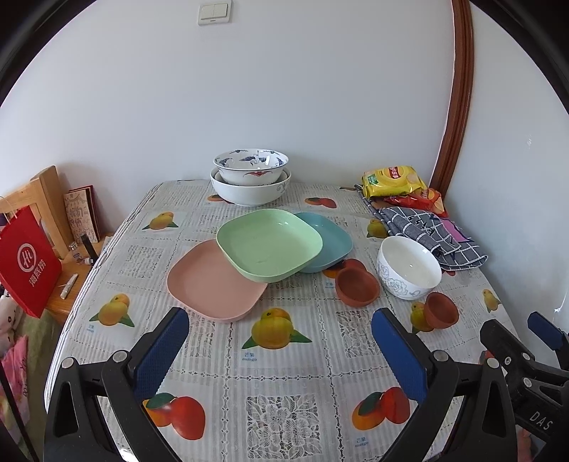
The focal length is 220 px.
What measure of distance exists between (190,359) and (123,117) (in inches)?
26.97

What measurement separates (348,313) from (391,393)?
0.14 meters

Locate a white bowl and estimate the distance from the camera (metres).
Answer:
(409, 267), 0.354 metres

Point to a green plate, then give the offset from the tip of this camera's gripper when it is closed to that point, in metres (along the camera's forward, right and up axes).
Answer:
(268, 243), offset (0.226, -0.020, 0.040)

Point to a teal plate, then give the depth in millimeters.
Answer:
[329, 243], 408 millimeters

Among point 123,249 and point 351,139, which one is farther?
point 351,139

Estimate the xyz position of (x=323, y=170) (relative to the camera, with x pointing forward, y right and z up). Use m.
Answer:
(0.631, 0.128, 0.235)

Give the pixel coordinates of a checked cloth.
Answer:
(432,231)

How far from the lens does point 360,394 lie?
205 mm

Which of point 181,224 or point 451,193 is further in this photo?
point 451,193

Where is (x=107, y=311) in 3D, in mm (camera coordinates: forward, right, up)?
(247, -267, -98)

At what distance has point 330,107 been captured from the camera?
515 millimetres

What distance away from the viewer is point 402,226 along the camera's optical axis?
16.30 inches

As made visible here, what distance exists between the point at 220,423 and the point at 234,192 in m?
0.41

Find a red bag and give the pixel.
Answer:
(28, 263)

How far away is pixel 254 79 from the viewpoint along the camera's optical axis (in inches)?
17.83

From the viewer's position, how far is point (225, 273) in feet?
1.08

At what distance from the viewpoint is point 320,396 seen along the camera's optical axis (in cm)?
20.5

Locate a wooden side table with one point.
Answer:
(58, 305)

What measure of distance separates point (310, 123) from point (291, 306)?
19.71 inches

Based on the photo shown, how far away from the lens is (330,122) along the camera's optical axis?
21.40 inches

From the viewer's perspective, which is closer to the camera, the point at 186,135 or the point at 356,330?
the point at 356,330

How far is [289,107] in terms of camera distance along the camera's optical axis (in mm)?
512
